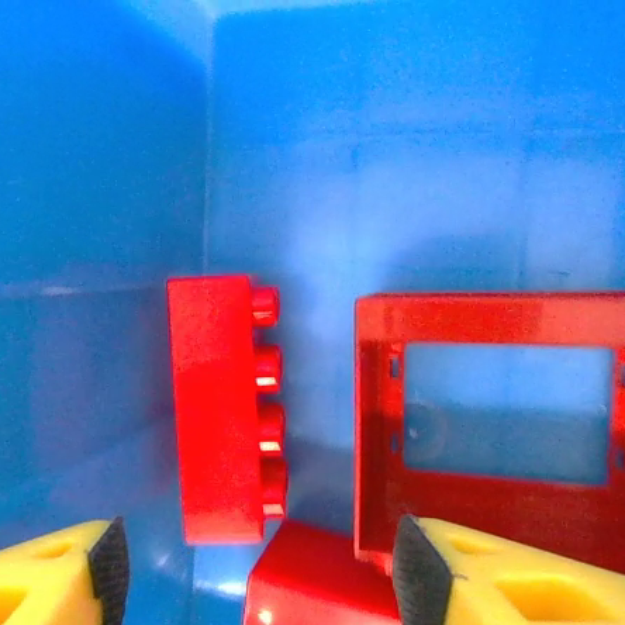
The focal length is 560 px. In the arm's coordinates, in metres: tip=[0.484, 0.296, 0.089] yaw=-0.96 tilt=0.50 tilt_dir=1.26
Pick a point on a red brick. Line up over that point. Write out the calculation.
Red brick: at (314, 613)
Going straight down, the gripper lands at: (330, 452)
Error right in the picture ≈ 0.002 m
Error up in the picture ≈ -0.028 m
Picture right, in the arm's axes = (cos(yaw), sin(yaw)) = (cos(-0.96), sin(-0.96)) = (0.574, -0.819)
Picture up, in the arm's axes = (-sin(yaw), cos(yaw)) = (0.819, 0.574)
Move = error right * picture right + error up * picture up = 0.002 * (0.574, -0.819) + (-0.028) * (0.819, 0.574) = (-0.022, -0.018) m
Goal = tip + move = (0.484, 0.296) + (-0.022, -0.018) = (0.462, 0.278) m
Length of the move = sqrt((-0.022)^2 + (-0.018)^2) = 0.028 m
Already lined up (within 0.02 m)? 0.028 >= 0.02, so no
